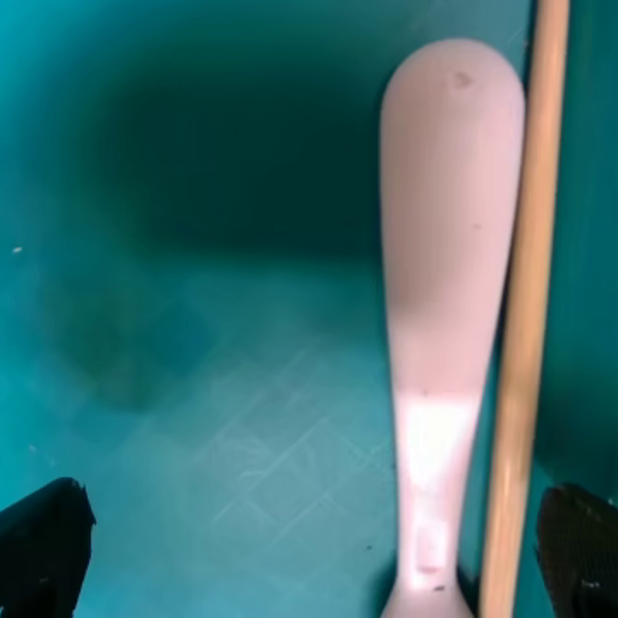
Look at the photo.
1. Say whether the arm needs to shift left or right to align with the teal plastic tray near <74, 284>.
Left, no doubt.
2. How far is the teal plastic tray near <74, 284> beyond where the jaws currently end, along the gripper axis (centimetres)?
2.8 centimetres.
